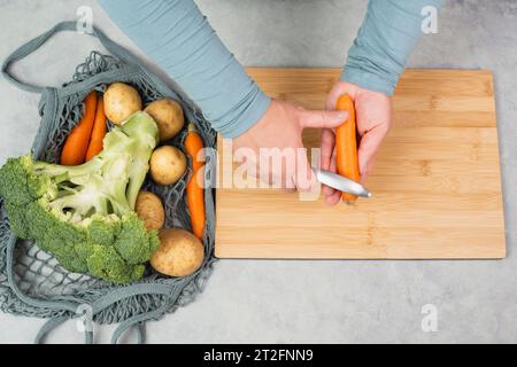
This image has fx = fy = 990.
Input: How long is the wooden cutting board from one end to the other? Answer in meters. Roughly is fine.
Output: 0.4 m
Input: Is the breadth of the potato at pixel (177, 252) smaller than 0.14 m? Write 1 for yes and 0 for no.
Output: 1
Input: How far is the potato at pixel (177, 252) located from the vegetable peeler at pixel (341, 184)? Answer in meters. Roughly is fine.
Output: 0.3 m
